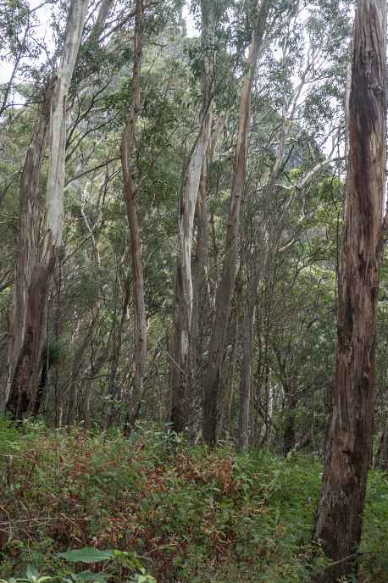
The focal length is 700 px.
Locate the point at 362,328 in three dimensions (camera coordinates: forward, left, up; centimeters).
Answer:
(550, -133, -29)

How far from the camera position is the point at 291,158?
797 inches

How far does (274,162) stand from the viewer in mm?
16808

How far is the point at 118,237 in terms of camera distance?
798 inches

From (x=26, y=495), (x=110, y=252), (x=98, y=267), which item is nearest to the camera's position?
(x=26, y=495)

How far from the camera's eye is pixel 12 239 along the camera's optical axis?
24087mm

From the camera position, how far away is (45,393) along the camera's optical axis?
11.7 m

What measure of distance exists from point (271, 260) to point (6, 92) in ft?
28.0

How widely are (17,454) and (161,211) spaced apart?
14384 mm

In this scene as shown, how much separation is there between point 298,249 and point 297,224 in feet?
4.21

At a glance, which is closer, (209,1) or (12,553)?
(12,553)

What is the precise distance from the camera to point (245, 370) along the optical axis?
44.8ft

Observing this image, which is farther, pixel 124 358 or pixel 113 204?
pixel 124 358

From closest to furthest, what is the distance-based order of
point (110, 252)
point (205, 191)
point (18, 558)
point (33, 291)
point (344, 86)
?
point (18, 558)
point (33, 291)
point (205, 191)
point (344, 86)
point (110, 252)

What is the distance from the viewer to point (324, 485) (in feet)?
18.3

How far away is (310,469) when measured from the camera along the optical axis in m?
7.80

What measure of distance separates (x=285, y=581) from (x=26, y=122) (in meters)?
19.8

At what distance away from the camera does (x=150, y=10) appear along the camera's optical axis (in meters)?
15.3

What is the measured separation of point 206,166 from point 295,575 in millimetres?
11450

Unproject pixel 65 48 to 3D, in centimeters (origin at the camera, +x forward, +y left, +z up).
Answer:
(1286, 236, 446)

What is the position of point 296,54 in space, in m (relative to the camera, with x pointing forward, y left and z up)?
(17.79, -2.60, 5.99)

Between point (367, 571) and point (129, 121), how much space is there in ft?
29.9

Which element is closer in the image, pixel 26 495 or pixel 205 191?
pixel 26 495
